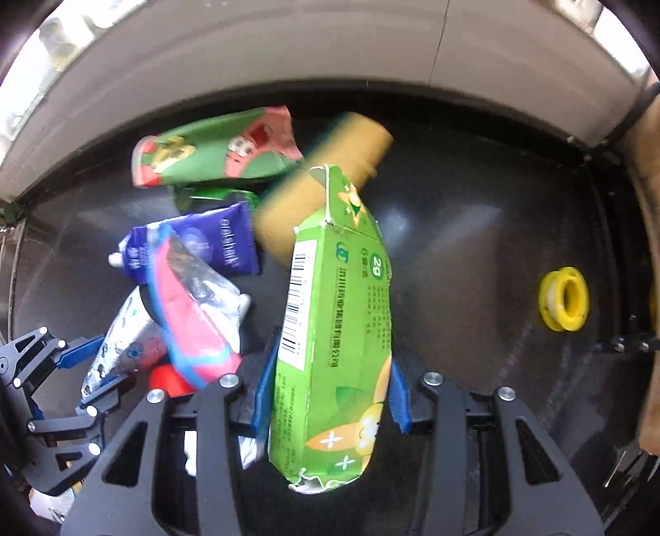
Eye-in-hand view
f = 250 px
The surface at <193, 406> — depth?
The depth at the surface at <193, 406> is 2.6 in.
How far does the surface at <181, 359> lie from the point of view of this shot?
From the lens, the surface at <181, 359> is about 5.3 in away.
how far away is the surface at <448, 81> from the camera in this shot
Seen from the camera, the surface at <448, 81> lies at a depth of 6.1 in.
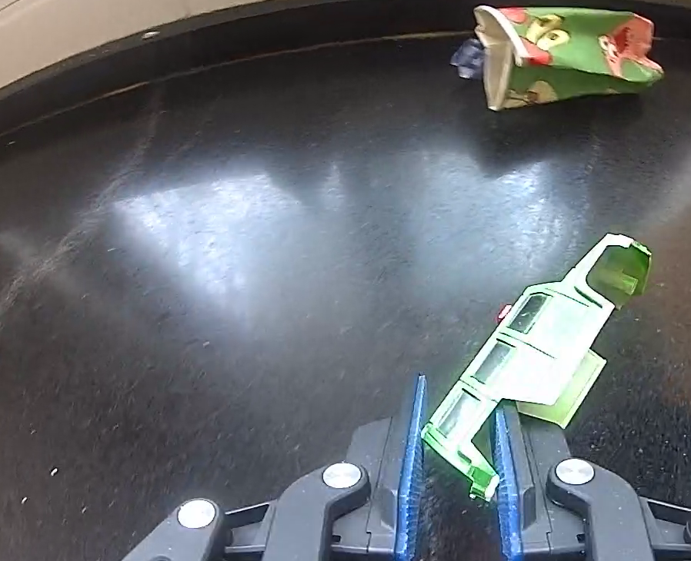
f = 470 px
The surface at <237, 385> — depth?
The depth at the surface at <237, 385> is 9.3 in.
How far does the surface at <334, 486> lie from the point of view of this shot?
From the lens, the surface at <334, 486> is about 3.0 in away.
how far away is the surface at <205, 210> from the camera in this shot
Seen from the camera, the surface at <205, 210> lies at a depth of 11.0 in.
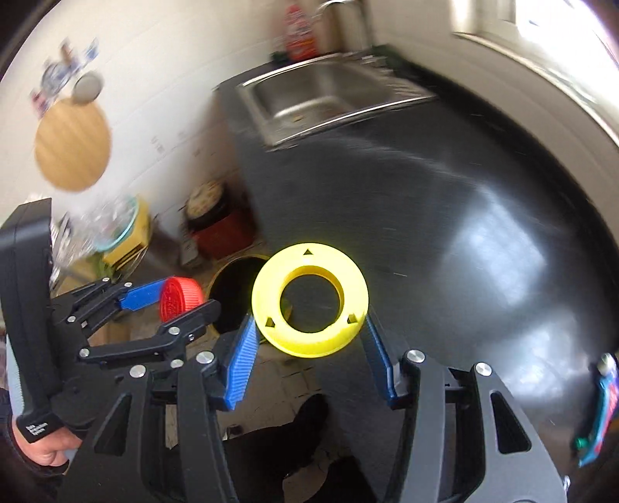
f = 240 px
The surface at <149, 85> — depth?
The depth at the surface at <149, 85> is 23.9 in.
How far does the surface at <316, 158> lie from the point of view of this shot?
From the lens, the surface at <316, 158> is about 14.2 in away.
how far away is the surface at <198, 104> from the camera in this shot
Seen from the camera, the surface at <198, 104> lies at a depth of 30.8 in.
